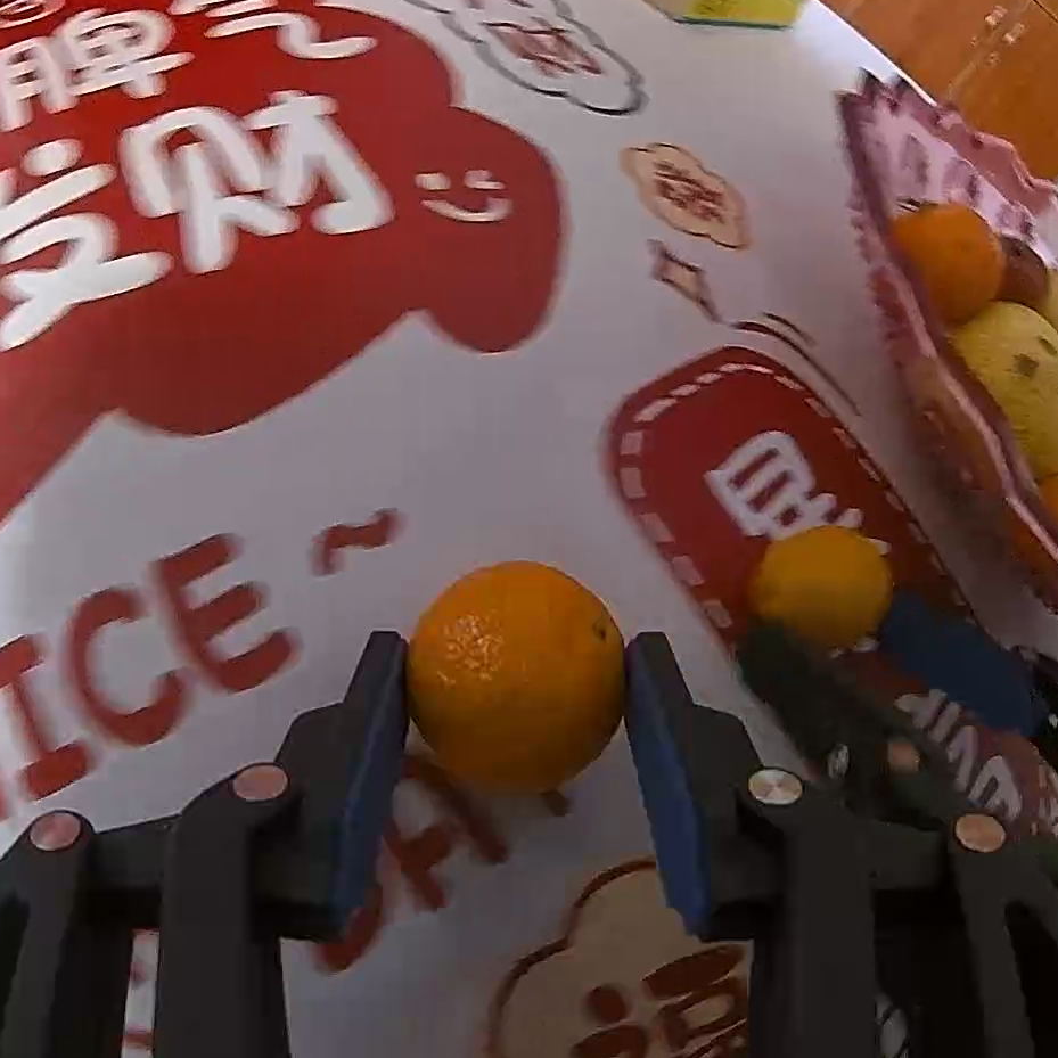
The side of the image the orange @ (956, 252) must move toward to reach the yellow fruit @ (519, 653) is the left.
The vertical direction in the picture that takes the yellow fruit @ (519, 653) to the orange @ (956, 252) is up.
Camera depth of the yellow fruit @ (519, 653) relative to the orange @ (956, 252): closer.
